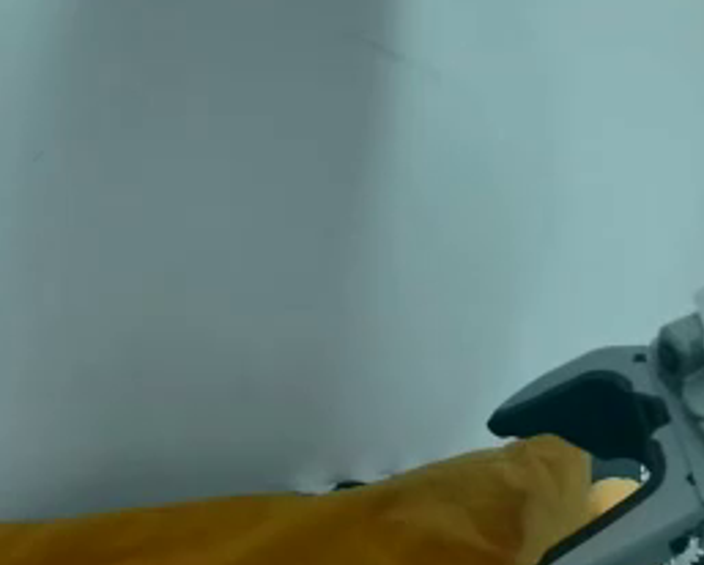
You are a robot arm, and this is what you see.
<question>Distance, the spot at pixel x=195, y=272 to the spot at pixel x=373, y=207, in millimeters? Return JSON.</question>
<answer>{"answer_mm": 148}</answer>
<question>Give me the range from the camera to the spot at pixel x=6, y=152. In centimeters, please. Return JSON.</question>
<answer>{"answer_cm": 19.8}</answer>
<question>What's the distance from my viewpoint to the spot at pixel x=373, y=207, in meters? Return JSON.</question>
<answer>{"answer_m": 0.337}</answer>
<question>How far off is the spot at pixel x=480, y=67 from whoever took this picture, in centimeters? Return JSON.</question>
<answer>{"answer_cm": 38.0}</answer>
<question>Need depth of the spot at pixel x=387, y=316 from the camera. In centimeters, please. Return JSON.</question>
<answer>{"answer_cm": 36.1}</answer>
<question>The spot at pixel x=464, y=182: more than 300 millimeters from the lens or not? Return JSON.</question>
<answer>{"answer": true}</answer>
